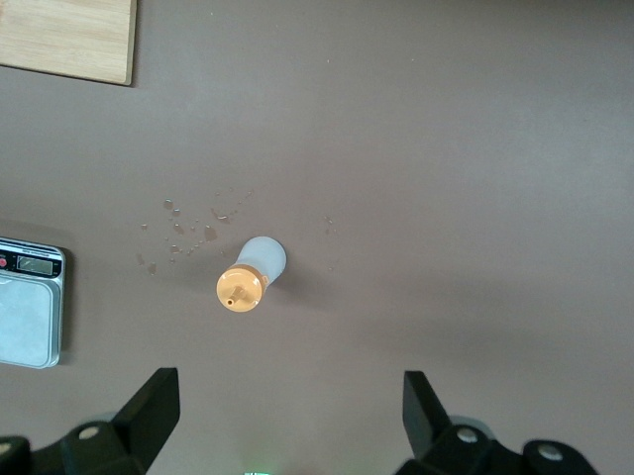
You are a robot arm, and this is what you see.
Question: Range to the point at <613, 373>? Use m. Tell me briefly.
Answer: The point at <613, 373> lies at roughly 0.612 metres from the camera.

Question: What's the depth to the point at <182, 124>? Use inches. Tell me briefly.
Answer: The z-distance from the camera to the point at <182, 124> is 22.2 inches.

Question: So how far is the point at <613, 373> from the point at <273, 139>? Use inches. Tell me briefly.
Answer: The distance of the point at <613, 373> from the point at <273, 139> is about 25.7 inches.

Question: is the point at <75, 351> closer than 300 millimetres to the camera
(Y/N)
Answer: N

